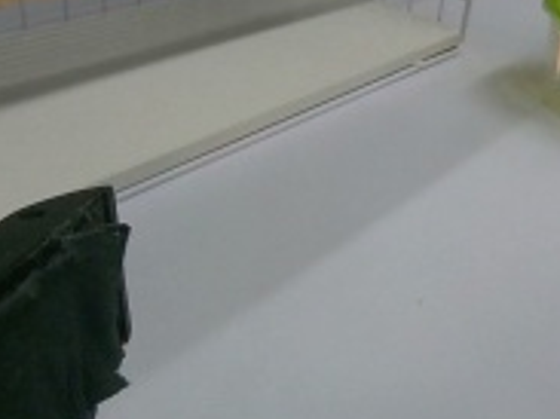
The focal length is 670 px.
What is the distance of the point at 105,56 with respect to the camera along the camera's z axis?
38.2cm

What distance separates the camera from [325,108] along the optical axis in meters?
0.374

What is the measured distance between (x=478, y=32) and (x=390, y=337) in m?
0.343

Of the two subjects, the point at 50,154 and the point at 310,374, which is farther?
the point at 50,154

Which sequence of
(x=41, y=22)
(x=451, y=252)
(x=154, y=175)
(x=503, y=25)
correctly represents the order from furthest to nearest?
1. (x=503, y=25)
2. (x=41, y=22)
3. (x=154, y=175)
4. (x=451, y=252)

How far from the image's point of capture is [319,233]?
0.933ft

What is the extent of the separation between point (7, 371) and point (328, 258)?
0.207 metres

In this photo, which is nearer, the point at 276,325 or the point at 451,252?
the point at 276,325

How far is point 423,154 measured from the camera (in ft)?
1.126

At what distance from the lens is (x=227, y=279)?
259 millimetres

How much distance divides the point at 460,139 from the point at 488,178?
4.0 centimetres

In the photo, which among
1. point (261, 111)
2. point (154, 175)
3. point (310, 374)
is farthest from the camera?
point (261, 111)

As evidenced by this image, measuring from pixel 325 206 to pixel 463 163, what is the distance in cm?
8.6

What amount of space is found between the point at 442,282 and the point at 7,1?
34.5cm

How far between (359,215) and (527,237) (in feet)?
0.253

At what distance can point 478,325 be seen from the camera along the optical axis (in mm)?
243

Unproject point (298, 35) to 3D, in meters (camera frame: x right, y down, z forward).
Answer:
(0.013, -0.112, 0.427)

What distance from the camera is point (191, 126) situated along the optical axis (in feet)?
1.067

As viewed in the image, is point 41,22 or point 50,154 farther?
point 41,22

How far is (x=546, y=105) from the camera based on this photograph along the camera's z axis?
40.0cm

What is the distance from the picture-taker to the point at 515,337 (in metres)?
0.238

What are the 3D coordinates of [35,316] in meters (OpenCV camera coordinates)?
(-0.025, 0.011, 0.074)

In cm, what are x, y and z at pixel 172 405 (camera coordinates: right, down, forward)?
(-3.2, 6.0, 21.2)
